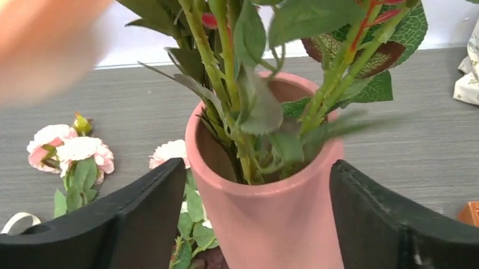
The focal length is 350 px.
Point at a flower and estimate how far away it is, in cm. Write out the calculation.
Position in the image: (52, 134)
Edges: (38, 169), (59, 124)
Size in the image = sqrt((59 - 38)^2 + (169 - 124)^2) = 50 px
Real size ≈ 7.6 cm
Depth = focal length * real size / size in the image = 350 * 7.6 / 50 = 53.2 cm
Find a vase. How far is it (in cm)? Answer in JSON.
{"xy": [271, 218], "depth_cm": 18.3}
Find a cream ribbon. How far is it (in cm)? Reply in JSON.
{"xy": [19, 216], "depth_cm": 47.4}
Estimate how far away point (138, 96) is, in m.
0.625
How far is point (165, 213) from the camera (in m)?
0.127
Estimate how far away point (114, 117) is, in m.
0.600
